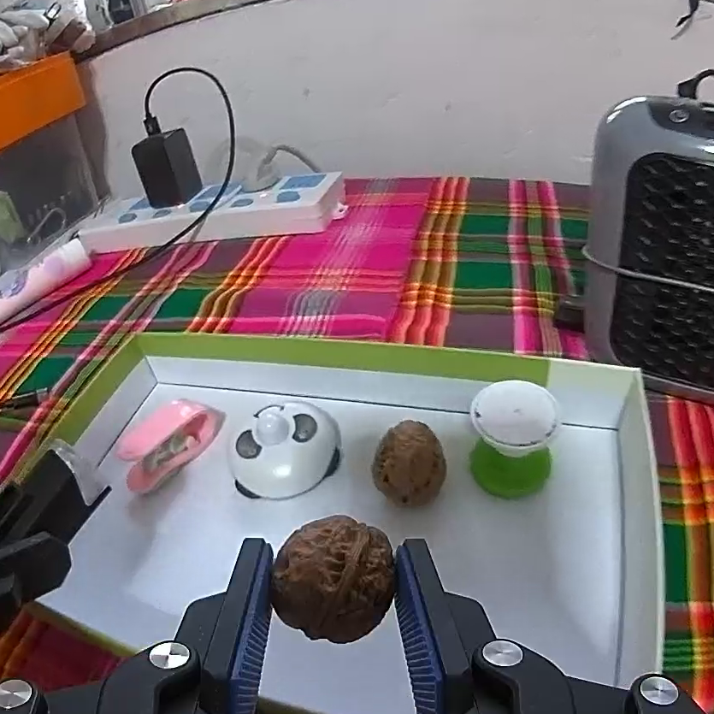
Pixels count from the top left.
1. Is the wrinkled brown walnut less than 6 centimetres wide from edge to edge?
(a) Yes (b) No
(a)
2. Horizontally speaking, does the green-and-white stand at (511, 438) need to move left or right to be in the middle of the image?
(a) left (b) right
(a)
